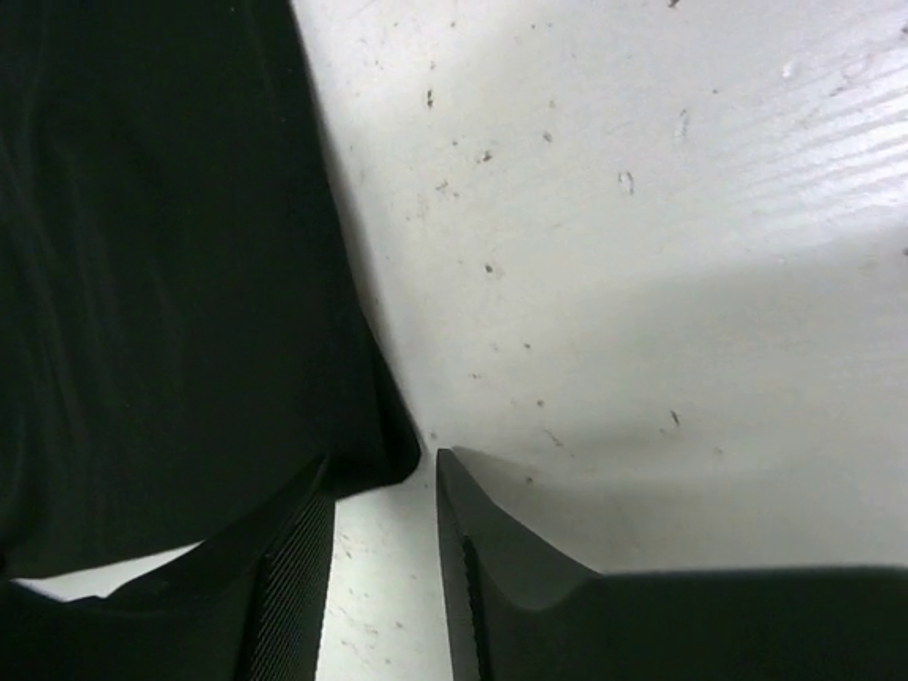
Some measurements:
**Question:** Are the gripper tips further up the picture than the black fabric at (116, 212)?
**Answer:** No

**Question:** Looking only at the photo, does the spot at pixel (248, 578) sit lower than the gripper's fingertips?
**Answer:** Yes

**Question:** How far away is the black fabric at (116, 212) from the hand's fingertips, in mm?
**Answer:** Around 151 millimetres

